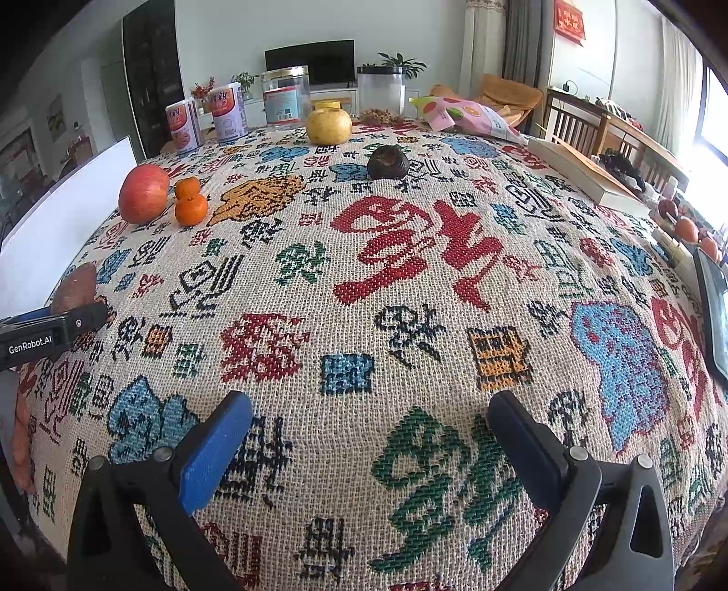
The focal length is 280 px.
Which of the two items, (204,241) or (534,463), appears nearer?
(534,463)

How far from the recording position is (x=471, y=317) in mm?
138

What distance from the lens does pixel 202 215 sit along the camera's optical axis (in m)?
0.20

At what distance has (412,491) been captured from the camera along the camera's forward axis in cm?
8.7

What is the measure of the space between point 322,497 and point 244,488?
1.24 inches

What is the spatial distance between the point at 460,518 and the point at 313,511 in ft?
0.18

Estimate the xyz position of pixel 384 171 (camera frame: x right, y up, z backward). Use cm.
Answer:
(1.5, 12.8, -23.2)

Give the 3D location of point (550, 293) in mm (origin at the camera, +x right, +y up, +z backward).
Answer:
(114, 12, -148)

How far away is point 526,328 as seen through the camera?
0.434 ft

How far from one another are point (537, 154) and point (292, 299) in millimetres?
458

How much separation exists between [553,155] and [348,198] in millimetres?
350

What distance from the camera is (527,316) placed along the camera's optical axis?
0.452ft

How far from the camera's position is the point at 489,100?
1.53 meters

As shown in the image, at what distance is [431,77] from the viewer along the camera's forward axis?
6.245ft

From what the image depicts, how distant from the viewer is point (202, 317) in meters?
0.14

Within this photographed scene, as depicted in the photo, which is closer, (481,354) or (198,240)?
(481,354)

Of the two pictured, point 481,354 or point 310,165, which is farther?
point 310,165

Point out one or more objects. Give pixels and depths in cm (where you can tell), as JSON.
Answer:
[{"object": "tablet", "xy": [715, 314]}, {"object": "snack bag", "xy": [469, 116], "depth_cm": 35.5}, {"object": "apple", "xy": [144, 193], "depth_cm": 19.2}, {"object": "book", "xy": [587, 175], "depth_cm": 25.3}]
